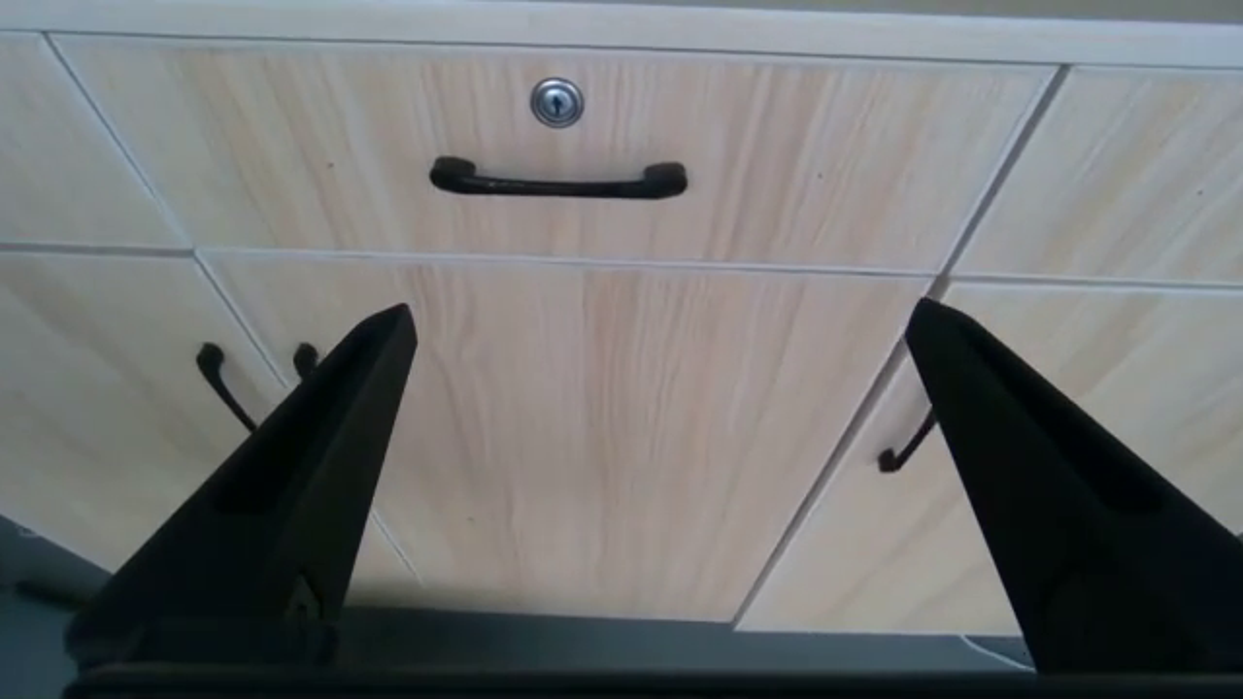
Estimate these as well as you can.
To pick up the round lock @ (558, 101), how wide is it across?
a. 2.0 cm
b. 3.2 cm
a

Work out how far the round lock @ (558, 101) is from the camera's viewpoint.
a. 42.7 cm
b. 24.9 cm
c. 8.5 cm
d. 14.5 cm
b

